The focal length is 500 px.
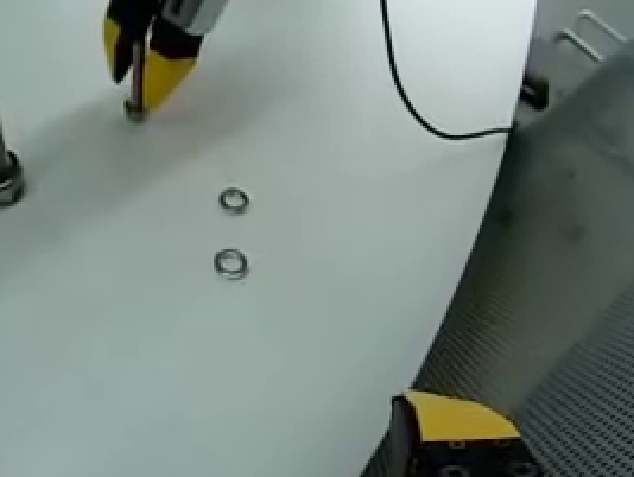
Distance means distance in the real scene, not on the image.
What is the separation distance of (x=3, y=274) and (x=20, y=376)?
0.060m

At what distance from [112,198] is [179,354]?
108 millimetres

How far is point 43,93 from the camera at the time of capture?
1.045 ft

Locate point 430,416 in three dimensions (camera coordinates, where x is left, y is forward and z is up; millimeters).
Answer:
(-28, 110, -41)

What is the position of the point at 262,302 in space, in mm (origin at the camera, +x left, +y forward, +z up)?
(28, 260, -33)

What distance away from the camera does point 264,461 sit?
20.5 cm

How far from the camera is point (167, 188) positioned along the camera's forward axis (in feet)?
0.957

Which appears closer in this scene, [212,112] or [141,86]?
[141,86]

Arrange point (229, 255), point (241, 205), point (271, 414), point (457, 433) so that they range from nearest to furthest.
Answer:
point (457, 433) → point (271, 414) → point (229, 255) → point (241, 205)

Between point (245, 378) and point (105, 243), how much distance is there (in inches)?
4.12

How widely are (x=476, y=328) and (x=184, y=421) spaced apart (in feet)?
0.586

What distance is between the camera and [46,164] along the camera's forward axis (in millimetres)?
274

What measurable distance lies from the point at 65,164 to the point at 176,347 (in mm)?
142

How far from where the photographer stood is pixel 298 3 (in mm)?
545

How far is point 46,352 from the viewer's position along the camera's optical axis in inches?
7.95

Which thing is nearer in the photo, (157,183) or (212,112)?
(157,183)

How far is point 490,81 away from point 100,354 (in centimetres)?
50.1

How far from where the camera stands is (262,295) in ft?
0.862

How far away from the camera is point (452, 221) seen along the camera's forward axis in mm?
350

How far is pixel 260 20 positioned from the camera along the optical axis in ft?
1.597

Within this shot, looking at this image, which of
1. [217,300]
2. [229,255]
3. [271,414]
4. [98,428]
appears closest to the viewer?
[98,428]

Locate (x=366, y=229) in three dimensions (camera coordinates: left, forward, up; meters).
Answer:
(-0.032, 0.319, 0.006)

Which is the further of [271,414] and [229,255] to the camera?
[229,255]
